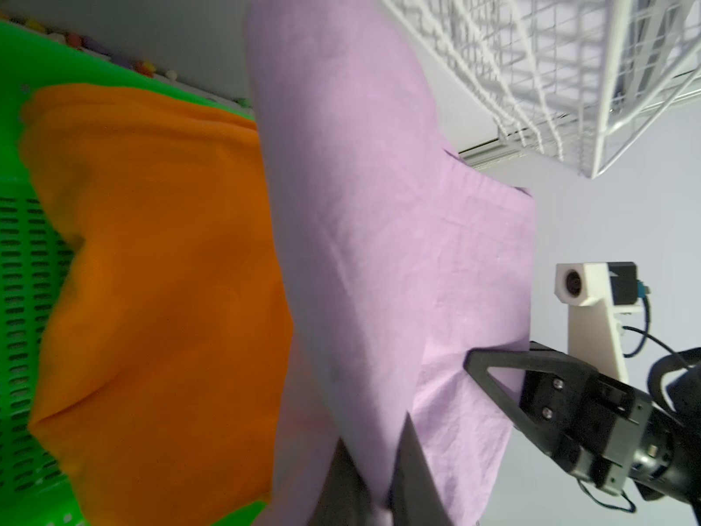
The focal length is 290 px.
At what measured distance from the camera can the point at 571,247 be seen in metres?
0.543

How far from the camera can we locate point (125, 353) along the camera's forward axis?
18.6 centimetres

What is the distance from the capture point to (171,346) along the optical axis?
0.205 metres

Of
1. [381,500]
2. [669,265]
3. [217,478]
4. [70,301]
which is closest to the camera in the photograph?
[381,500]

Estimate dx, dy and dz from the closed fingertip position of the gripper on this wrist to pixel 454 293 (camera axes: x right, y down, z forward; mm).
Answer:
(56, -33, 77)

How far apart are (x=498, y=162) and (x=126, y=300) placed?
65.2 cm

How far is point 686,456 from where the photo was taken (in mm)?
172

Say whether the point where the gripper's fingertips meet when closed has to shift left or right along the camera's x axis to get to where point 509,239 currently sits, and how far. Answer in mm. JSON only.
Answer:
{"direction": "right", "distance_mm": 95}

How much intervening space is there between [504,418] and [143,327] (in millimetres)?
237

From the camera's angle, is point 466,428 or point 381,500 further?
point 466,428

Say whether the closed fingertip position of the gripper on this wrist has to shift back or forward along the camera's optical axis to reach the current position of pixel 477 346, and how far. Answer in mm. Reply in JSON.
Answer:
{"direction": "forward", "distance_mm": 92}

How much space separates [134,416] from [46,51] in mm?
198

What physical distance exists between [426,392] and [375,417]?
12.6 cm

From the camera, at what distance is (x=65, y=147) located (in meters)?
0.164

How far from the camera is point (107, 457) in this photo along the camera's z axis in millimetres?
169

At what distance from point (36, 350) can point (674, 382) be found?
1.392 ft

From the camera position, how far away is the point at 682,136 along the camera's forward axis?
1.428ft

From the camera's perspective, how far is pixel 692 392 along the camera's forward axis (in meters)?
0.178

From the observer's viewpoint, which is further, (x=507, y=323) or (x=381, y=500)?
(x=507, y=323)

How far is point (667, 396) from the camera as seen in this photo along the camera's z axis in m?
0.204

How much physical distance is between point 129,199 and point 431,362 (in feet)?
0.654

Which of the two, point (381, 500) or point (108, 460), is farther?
point (108, 460)

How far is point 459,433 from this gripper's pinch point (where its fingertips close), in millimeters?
115

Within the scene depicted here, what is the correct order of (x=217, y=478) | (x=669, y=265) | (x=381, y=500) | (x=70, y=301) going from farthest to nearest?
(x=669, y=265) → (x=217, y=478) → (x=70, y=301) → (x=381, y=500)

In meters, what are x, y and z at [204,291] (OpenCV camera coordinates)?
(-0.104, 0.019, 0.220)

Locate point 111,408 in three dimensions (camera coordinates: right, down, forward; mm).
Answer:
(-136, 78, 178)

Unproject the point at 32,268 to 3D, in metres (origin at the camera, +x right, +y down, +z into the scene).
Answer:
(-0.202, 0.003, 0.200)
